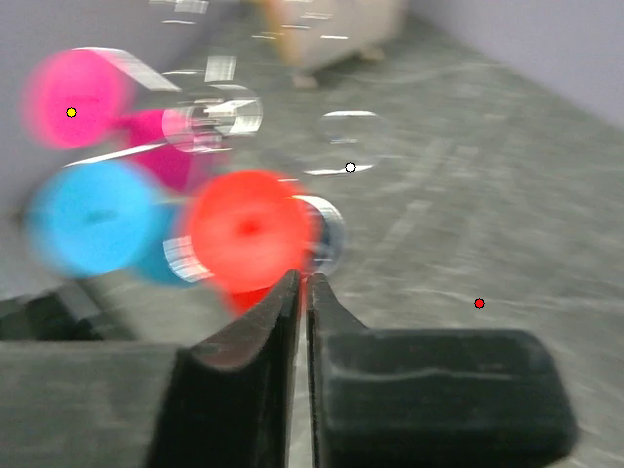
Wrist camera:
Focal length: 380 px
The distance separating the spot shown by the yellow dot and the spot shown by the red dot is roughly 19.5 inches.
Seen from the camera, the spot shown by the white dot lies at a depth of 23.5 inches.
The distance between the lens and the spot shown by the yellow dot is 10.9 inches.
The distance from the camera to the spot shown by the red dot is 20.2 inches.
